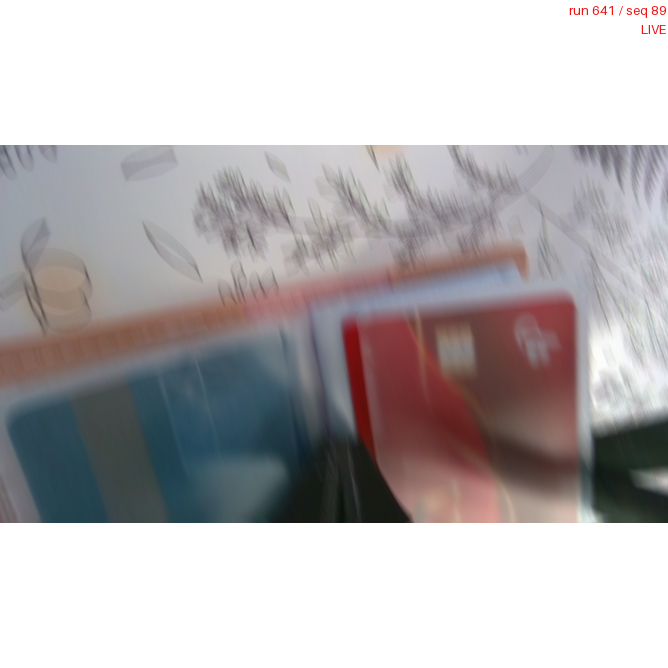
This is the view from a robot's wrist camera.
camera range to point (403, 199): 101 mm.
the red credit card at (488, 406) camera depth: 87 mm.
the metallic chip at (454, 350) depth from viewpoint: 87 mm.
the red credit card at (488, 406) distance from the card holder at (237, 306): 68 mm.
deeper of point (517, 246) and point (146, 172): Point (517, 246).
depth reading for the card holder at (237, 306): 82 mm.
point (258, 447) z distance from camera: 80 mm.
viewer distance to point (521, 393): 85 mm.
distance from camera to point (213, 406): 73 mm.
